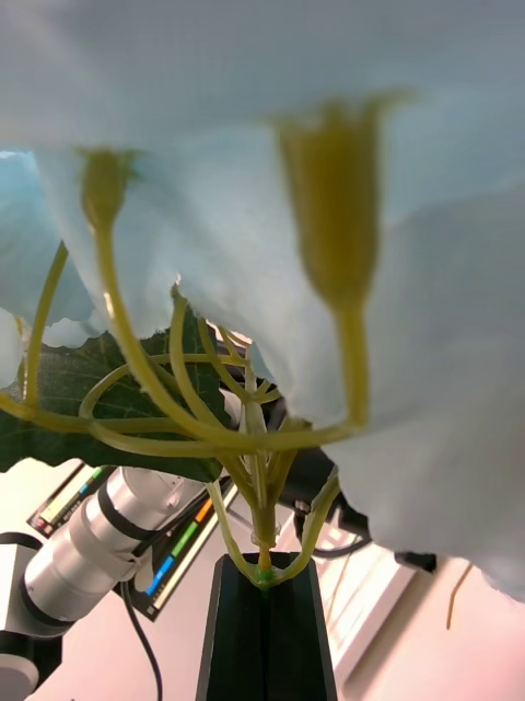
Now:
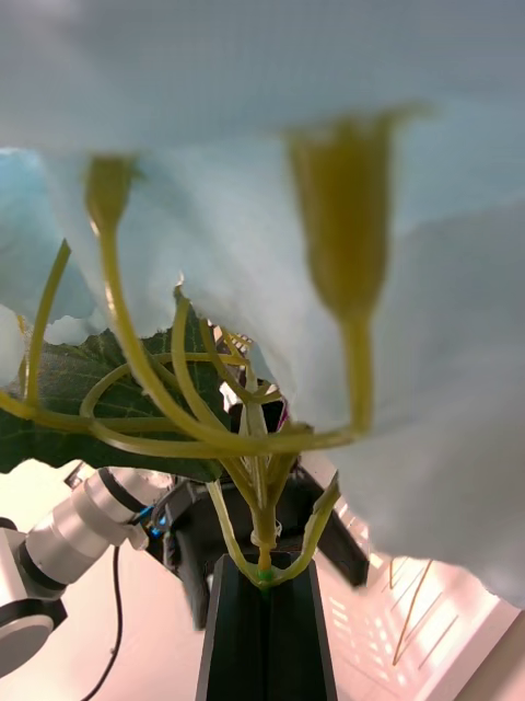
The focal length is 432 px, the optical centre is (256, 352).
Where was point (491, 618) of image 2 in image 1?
[383, 597]
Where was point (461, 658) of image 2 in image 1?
[361, 630]
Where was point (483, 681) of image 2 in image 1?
[380, 648]
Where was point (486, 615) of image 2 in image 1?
[379, 595]
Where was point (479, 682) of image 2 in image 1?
[377, 649]
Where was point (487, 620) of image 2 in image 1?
[380, 599]
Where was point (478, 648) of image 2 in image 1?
[374, 621]
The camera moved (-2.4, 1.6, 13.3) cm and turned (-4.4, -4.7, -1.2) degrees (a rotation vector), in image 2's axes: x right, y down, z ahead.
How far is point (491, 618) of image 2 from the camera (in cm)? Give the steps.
Match in image 1: (383, 597)
Lens distortion: small
With the camera's turn undone = (383, 597) rotated by (4.4, 4.7, 1.2) degrees = (412, 564)
Shift in x = 412 − 491 = -79 px
Pixels from centre = 412 − 256 = 156 px
Depth = (focal length × move right − pixels from centre × move ahead) / shift = (432 × (-2.4) − 156 × 13.3) / (-79) = (-1036.8 − 2074.8) / (-79) = -3111.6 / (-79) = 39.4 cm
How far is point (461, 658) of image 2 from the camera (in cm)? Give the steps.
Match in image 1: (361, 630)
Lens distortion: too large to triangulate
Estimated depth ≈ 38.8 cm
